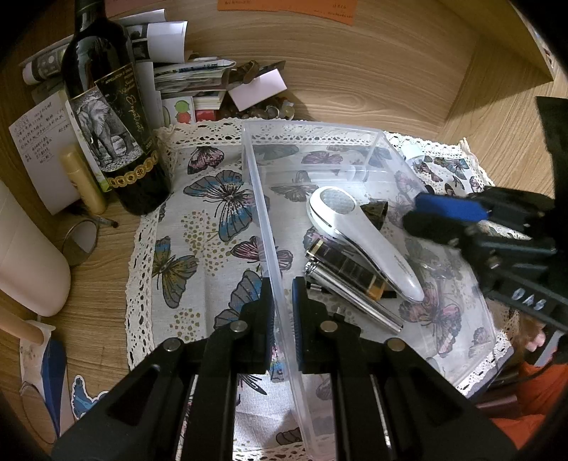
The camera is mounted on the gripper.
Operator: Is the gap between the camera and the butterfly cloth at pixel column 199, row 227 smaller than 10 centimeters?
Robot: no
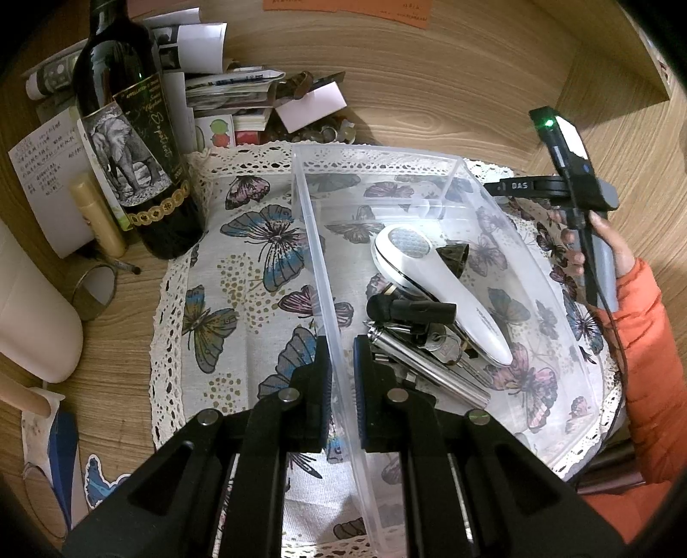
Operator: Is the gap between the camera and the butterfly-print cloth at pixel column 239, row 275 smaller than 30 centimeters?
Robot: yes
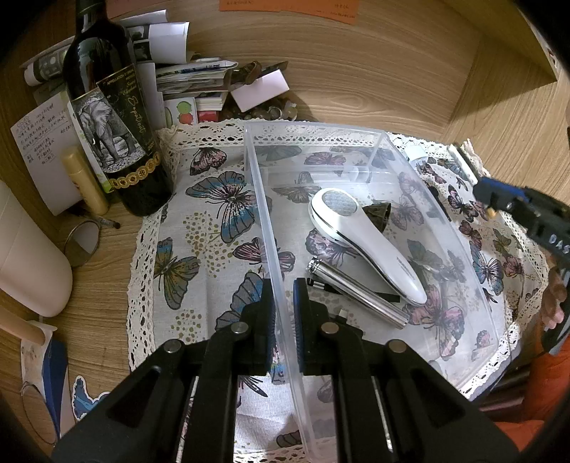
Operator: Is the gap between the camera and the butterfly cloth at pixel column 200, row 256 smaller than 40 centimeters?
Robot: yes
